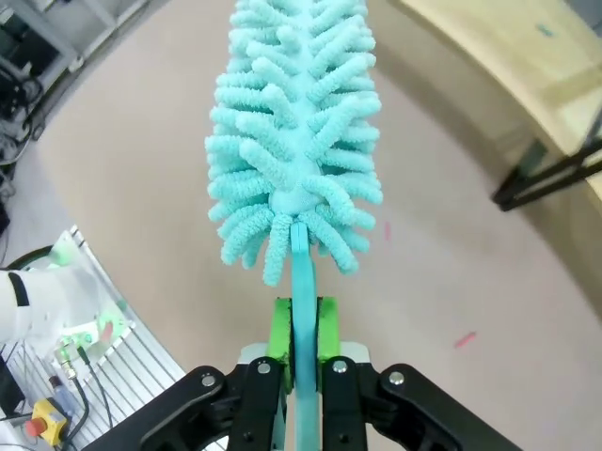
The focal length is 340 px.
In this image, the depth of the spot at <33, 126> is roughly 147.0 cm.
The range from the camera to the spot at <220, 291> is 39.4 cm.
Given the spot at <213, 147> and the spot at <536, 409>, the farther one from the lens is the spot at <536, 409>.
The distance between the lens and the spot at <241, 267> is 39.5 cm.
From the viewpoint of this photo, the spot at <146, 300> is 40.1 cm away.
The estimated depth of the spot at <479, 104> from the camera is 39.0 cm.
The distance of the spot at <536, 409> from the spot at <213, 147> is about 49.4 cm.
